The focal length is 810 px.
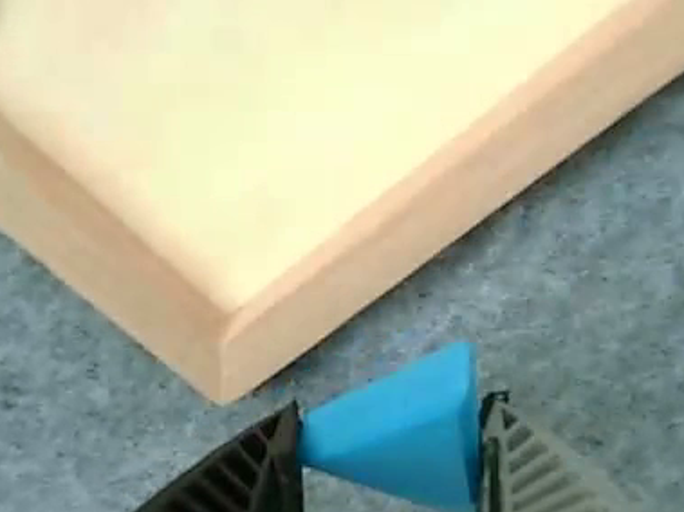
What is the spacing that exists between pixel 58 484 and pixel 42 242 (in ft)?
0.187

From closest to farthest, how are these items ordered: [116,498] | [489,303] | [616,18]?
[616,18] → [489,303] → [116,498]

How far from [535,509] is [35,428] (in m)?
0.091

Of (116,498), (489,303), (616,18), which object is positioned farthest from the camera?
(116,498)

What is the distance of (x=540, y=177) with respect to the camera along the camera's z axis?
0.123 metres

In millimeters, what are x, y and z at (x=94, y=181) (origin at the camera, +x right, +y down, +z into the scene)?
(-35, -11, 118)

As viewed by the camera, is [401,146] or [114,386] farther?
[114,386]

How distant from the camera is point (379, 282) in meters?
0.121

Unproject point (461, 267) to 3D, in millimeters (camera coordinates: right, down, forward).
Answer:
(19, 2, 130)

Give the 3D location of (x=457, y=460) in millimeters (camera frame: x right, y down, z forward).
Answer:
(17, 29, 115)

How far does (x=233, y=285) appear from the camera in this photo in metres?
0.128

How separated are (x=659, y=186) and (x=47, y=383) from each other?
105mm

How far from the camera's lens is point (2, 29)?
0.109 metres

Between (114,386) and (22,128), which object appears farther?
(114,386)

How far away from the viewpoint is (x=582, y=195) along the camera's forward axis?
0.124m

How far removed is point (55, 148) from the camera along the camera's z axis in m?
0.115

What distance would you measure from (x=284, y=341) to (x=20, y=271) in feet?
0.141

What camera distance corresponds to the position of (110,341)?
5.36 inches

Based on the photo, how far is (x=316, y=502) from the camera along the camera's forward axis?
0.154 m

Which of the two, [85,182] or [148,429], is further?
[148,429]

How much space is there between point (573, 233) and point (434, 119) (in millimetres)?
30

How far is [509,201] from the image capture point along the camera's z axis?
0.124 metres
